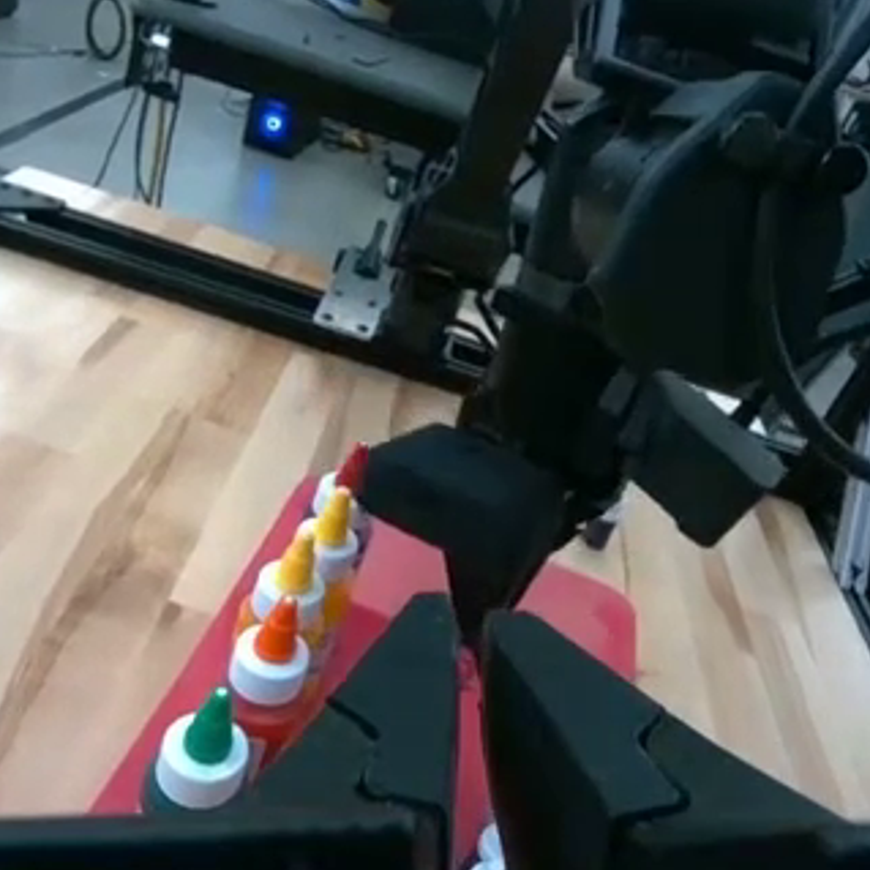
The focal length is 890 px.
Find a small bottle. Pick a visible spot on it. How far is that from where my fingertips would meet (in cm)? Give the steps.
Where the fingertips would meet: pixel (479, 638), depth ≈ 11.0 cm
Small bottle: pixel (290, 579), depth ≈ 33.6 cm
Forward = object depth − fingertip depth = 33.6 − 11.0 = 22.6 cm
Right of the fingertips ≈ -5.1 cm
Down from the fingertips ≈ 1.7 cm
Distance = √(forward² + right² + down²) = √(22.6² + (-5.1)² + 1.7²) = 23.2 cm
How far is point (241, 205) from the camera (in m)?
3.137
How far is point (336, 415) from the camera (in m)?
0.650
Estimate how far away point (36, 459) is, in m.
0.510
